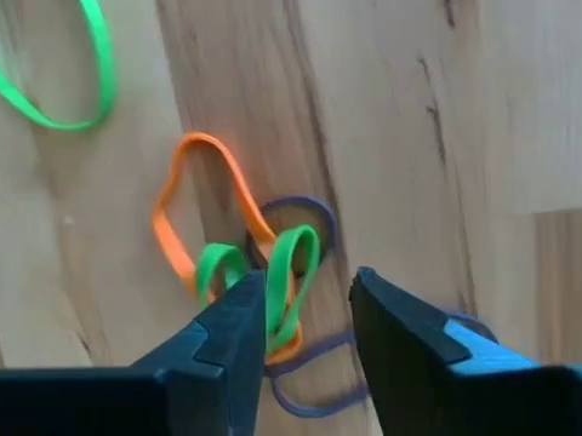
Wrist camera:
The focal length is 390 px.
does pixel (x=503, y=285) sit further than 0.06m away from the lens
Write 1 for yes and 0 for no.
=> 1
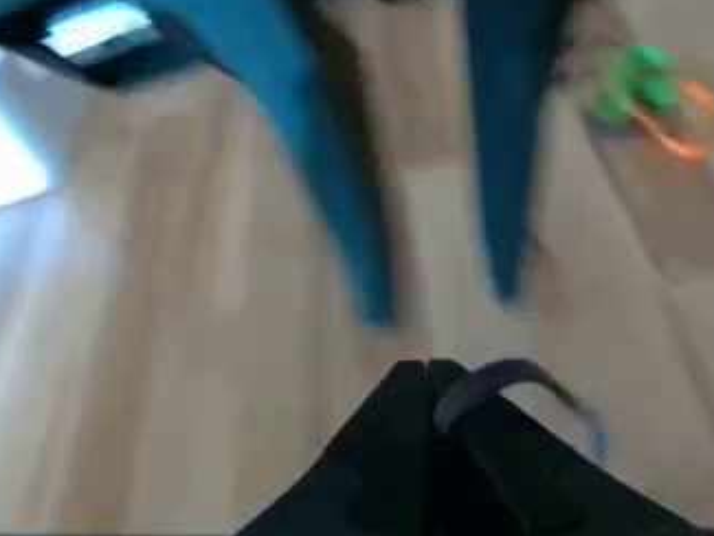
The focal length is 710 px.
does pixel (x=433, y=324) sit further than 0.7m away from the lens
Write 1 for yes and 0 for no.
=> 0
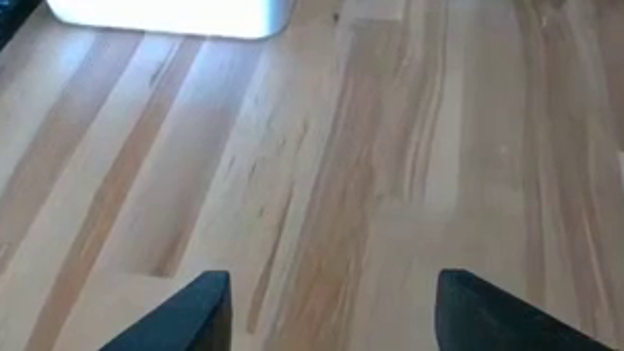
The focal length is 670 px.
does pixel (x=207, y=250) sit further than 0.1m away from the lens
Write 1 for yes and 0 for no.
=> 1
